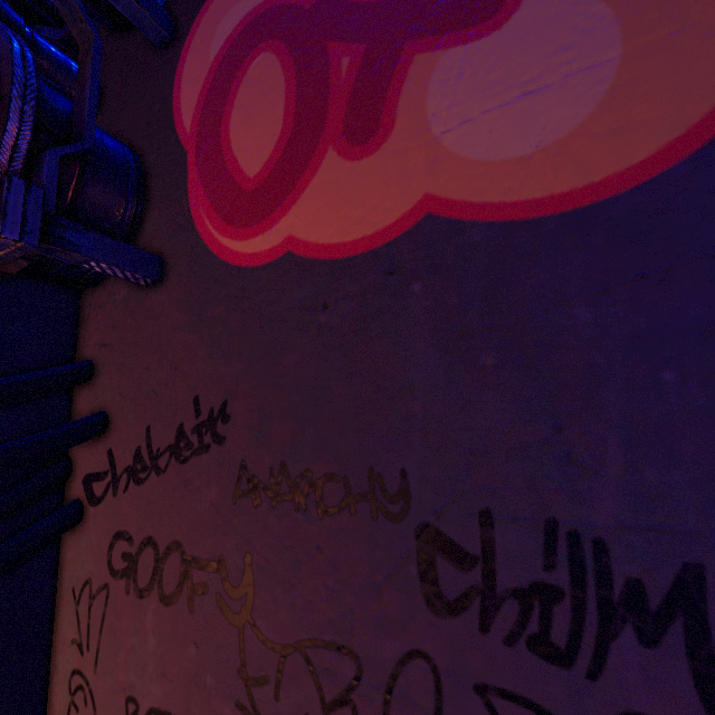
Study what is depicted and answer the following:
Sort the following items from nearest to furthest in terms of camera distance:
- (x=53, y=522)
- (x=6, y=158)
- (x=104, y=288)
(x=6, y=158) < (x=53, y=522) < (x=104, y=288)

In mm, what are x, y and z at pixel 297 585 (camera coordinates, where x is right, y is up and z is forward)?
(-323, -1236, 1935)

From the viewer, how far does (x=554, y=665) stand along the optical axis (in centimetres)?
141

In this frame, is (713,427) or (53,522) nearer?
(713,427)

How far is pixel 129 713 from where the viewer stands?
92.4 inches

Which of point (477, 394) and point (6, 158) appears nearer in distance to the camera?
point (477, 394)

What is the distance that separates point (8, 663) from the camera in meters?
2.54

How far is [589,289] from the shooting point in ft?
4.98

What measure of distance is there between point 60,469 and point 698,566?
3938mm

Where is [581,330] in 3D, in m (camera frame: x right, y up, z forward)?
(0.95, 0.12, 1.51)

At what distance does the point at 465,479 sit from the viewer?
1.64m

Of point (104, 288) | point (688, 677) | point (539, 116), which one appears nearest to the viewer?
point (688, 677)

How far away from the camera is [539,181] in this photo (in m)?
1.66

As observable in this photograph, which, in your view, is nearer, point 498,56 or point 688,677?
point 688,677

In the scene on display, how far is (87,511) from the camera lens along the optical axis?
2785 mm

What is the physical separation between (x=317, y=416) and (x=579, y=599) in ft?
4.58

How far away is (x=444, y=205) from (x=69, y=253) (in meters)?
2.25

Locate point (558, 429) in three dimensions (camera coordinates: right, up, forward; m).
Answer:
(0.84, -0.30, 1.50)

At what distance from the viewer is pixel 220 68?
2.74 m

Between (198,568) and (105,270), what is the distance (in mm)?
2078

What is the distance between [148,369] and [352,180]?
6.55 ft

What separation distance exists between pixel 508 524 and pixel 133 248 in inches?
113

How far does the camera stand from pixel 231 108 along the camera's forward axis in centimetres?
263
